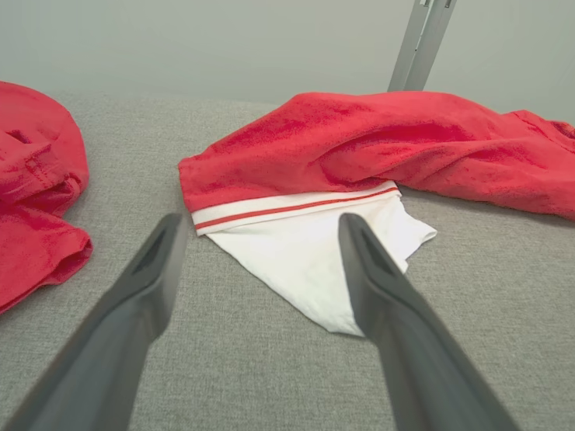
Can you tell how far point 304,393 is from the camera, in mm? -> 188
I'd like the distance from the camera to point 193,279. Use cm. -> 22.4
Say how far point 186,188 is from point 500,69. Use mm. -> 769
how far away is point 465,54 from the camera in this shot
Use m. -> 0.750
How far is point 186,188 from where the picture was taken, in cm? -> 25.1
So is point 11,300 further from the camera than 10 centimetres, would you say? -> Yes
